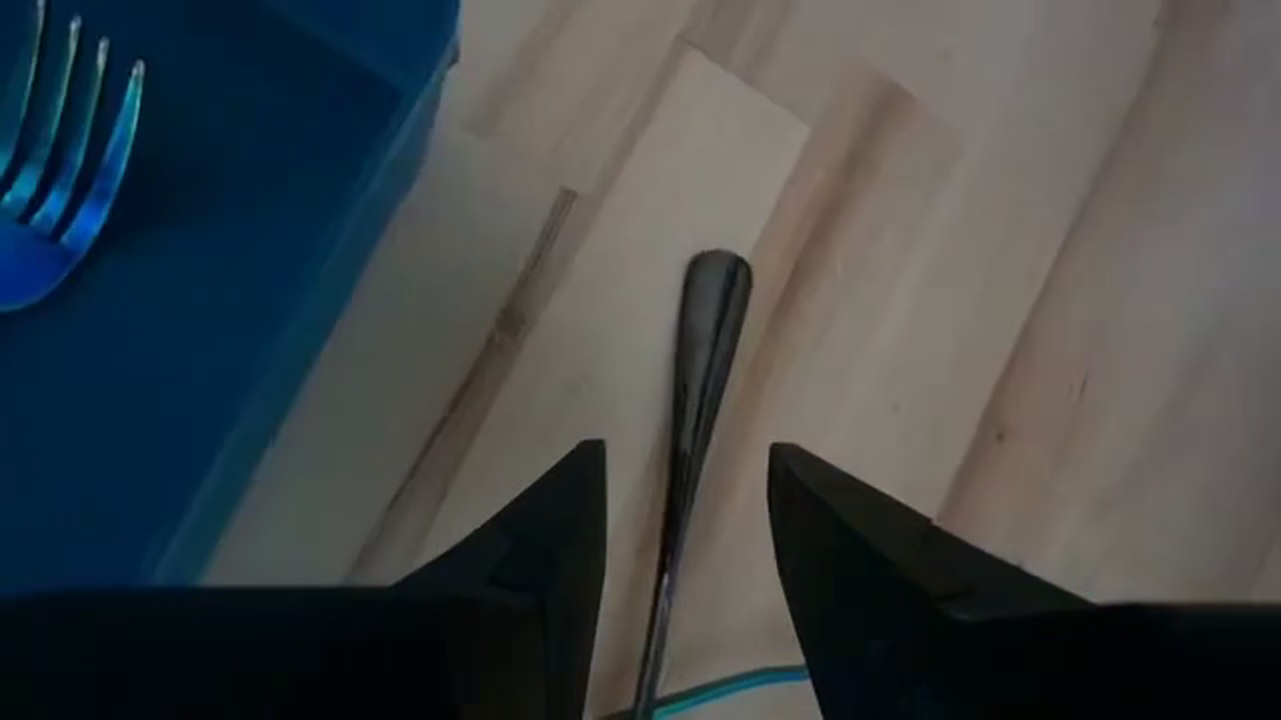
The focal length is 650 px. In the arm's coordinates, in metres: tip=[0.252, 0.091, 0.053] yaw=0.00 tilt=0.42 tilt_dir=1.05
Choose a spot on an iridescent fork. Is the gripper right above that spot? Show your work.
Iridescent fork: pixel (59, 171)
Spot straight below the gripper: (630, 440)
Error right in the image ≈ -0.125 m
Error up in the image ≈ 0.061 m
Image right, in the arm's axes = (cos(yaw), sin(yaw)) = (cos(0.00), sin(0.00)) = (1.000, 0.000)
Image up, in the arm's axes = (-sin(yaw), cos(yaw)) = (0.000, 1.000)
Move = error right · image right + error up · image up = -0.125 · (1.000, 0.000) + 0.061 · (0.000, 1.000) = (-0.125, 0.061) m
Target = tip + move = (0.252, 0.091) + (-0.125, 0.061) = (0.127, 0.152) m
Length of the move = √((-0.125)² + 0.061²) = 0.139 m
Lined up (within 0.02 m)? 0.139 ≥ 0.02, so no
